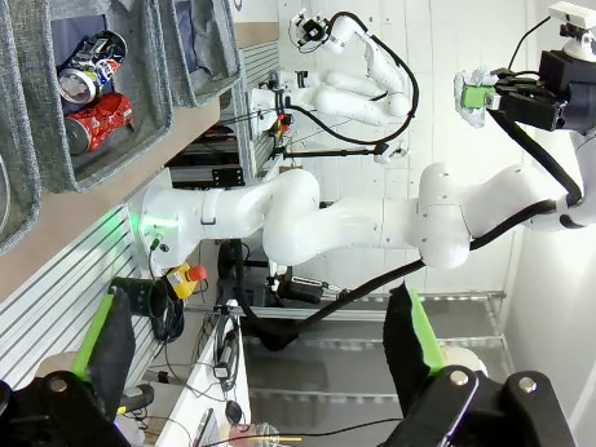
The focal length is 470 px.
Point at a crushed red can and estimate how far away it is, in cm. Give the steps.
Position in the image: (93, 122)
Edge pixels: (89, 107), (106, 138)
Size in the image = sqrt((106 - 89)^2 + (138 - 107)^2) = 35 px
Actual size: about 4.4 cm
Depth = focal length * actual size / size in the image = 470 * 4.4 / 35 = 59.1 cm
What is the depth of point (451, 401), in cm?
8.4
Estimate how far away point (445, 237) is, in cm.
80.9
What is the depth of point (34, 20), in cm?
39.8
